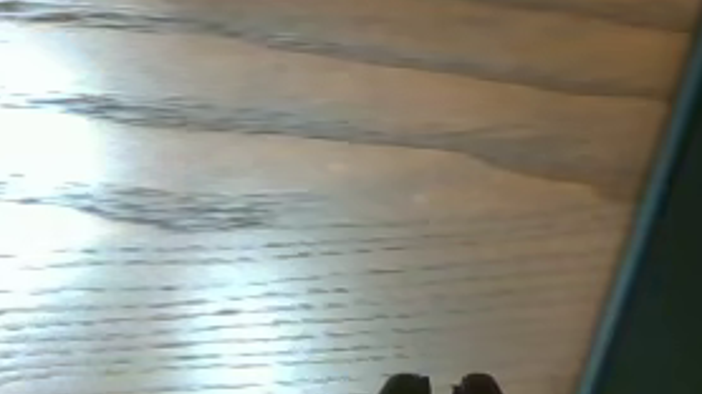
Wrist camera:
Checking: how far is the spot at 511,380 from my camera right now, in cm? 18.6 centimetres.
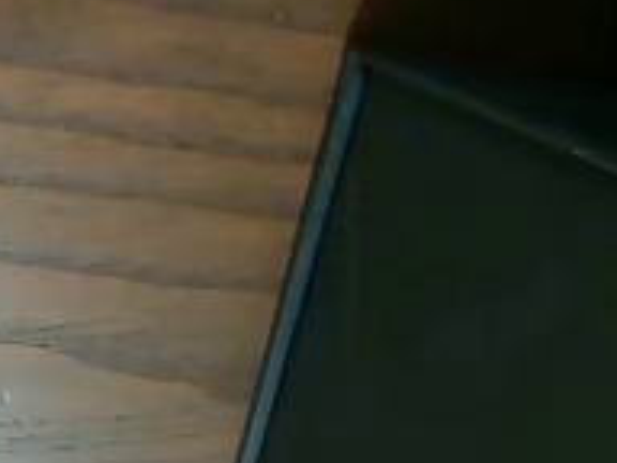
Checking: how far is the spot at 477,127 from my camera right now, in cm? 15.4 centimetres.
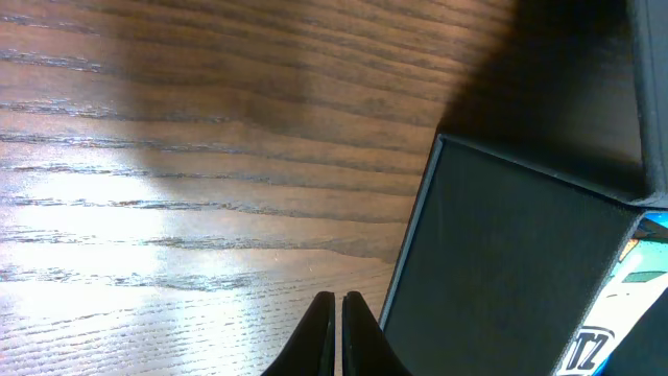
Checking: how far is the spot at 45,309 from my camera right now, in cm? 11.5 centimetres.
